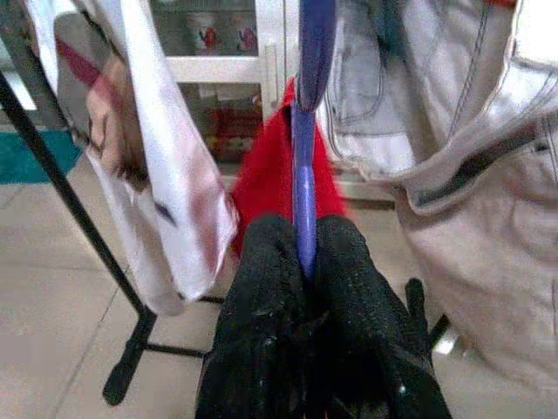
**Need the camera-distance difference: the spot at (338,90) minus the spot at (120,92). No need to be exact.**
The spot at (338,90) sits deeper in the scene than the spot at (120,92), by 4 inches.

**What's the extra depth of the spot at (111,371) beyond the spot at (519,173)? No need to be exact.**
Behind the spot at (519,173), at a greater camera distance, sits the spot at (111,371), by 19 inches.

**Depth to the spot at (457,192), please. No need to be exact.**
The distance from the camera to the spot at (457,192) is 13 inches.

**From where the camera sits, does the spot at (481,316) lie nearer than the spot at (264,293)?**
no

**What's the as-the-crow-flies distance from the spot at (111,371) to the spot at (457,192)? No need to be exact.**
The spot at (111,371) and the spot at (457,192) sit about 31 inches from each other.

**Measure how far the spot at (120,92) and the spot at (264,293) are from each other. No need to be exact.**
The distance separating the spot at (120,92) and the spot at (264,293) is roughly 11 inches.

